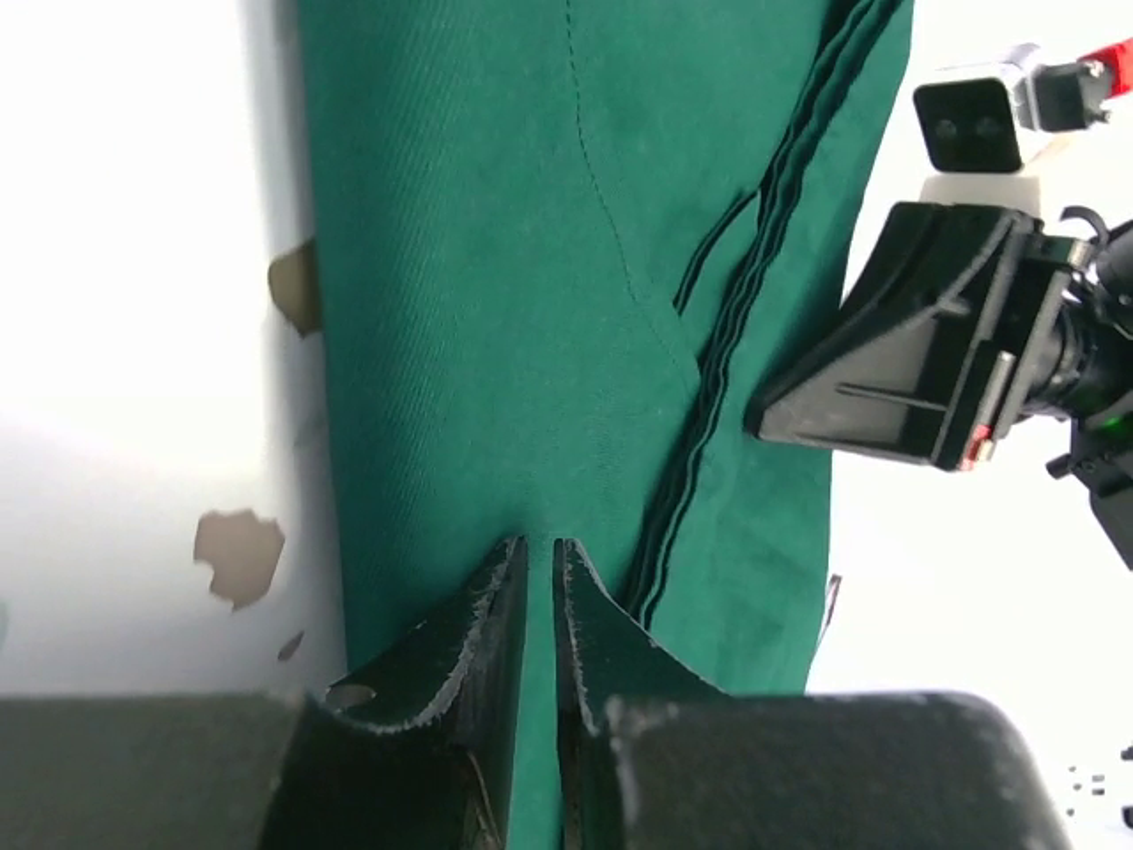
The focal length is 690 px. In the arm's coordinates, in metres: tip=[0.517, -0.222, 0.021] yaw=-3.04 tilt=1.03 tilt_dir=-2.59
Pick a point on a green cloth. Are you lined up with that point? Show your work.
Green cloth: at (588, 204)
Where the gripper would land if it went straight down: (520, 536)
Error right in the image ≈ 0.030 m
Error up in the image ≈ 0.066 m
Image right, in the arm's axes = (cos(yaw), sin(yaw)) = (cos(-3.04), sin(-3.04)) = (-0.995, -0.101)
Image up, in the arm's axes = (-sin(yaw), cos(yaw)) = (0.101, -0.995)
Move = error right * image right + error up * image up = 0.030 * (-0.995, -0.101) + 0.066 * (0.101, -0.995) = (-0.023, -0.069) m
New position = tip + move = (0.517, -0.222) + (-0.023, -0.069) = (0.494, -0.291) m
Distance to move = sqrt((-0.023)^2 + (-0.069)^2) = 0.073 m
Lined up (within 0.02 m)? 0.073 >= 0.02, so no
